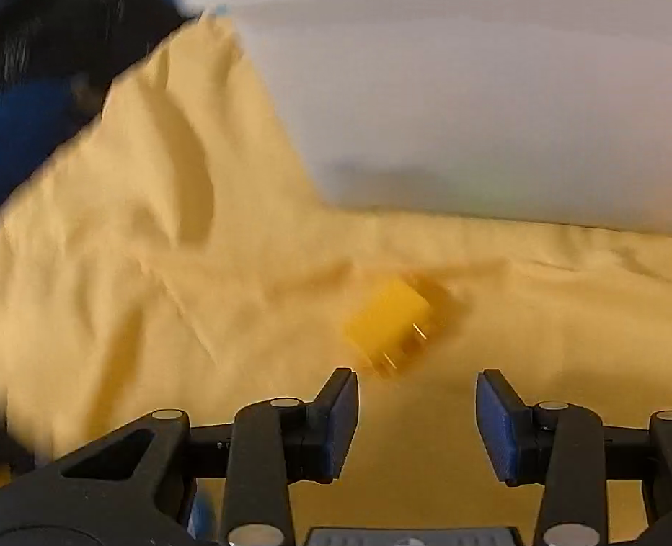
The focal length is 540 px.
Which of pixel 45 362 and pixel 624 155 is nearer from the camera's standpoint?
pixel 624 155

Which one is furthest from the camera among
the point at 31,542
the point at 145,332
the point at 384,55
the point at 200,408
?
the point at 145,332

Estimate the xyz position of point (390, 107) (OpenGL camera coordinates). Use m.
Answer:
(0.020, 0.065, -0.204)

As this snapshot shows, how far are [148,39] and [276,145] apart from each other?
2.549ft

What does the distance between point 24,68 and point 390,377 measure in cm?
100.4

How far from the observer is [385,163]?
0.23 meters

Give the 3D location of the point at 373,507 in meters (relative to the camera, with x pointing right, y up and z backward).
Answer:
(0.011, -0.080, -0.170)

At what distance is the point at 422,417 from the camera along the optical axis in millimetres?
186

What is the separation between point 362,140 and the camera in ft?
0.75

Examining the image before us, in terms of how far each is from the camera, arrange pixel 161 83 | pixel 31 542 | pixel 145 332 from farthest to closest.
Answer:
pixel 161 83 → pixel 145 332 → pixel 31 542

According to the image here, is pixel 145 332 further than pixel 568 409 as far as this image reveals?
Yes

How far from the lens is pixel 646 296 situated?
18.4cm

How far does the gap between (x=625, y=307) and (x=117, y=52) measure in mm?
1002

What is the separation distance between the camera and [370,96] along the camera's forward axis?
203 mm

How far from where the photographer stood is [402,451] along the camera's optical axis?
0.18m

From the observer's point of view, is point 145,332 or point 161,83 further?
point 161,83

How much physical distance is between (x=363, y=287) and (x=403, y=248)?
0.03 m

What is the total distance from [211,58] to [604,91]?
310mm

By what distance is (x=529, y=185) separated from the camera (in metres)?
0.21

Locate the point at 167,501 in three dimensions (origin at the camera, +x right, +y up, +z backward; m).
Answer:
(-0.026, -0.033, -0.071)

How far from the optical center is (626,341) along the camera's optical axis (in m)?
0.18

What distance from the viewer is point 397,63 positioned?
7.19 inches

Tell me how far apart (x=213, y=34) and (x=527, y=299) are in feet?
1.10
